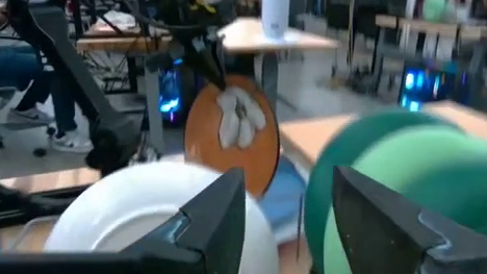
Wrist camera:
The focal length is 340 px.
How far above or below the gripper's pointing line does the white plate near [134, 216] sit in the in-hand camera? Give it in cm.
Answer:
Nudge it 11.7 cm down.
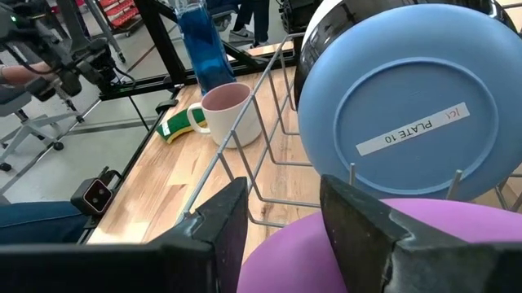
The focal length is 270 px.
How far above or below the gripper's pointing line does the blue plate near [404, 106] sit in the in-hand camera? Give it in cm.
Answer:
Nudge it 1.2 cm up.
